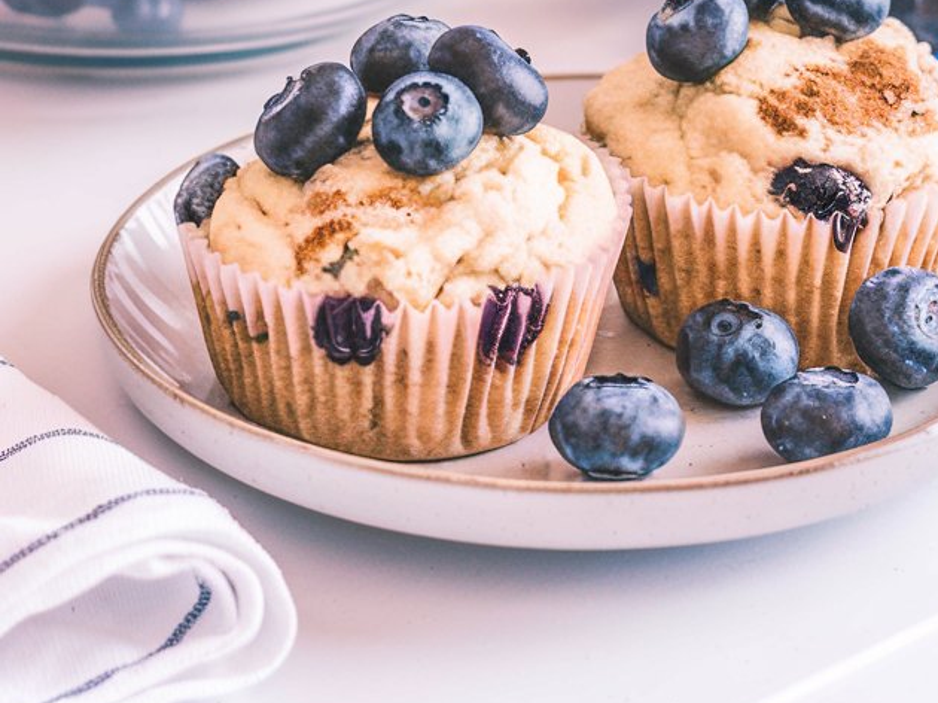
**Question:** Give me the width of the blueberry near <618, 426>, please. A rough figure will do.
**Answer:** 21 mm

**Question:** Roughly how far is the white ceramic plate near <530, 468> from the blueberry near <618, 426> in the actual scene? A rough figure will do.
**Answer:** 24 mm

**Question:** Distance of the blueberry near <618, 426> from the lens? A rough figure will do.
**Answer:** 548 mm

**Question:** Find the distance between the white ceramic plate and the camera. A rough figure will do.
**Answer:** 565 mm

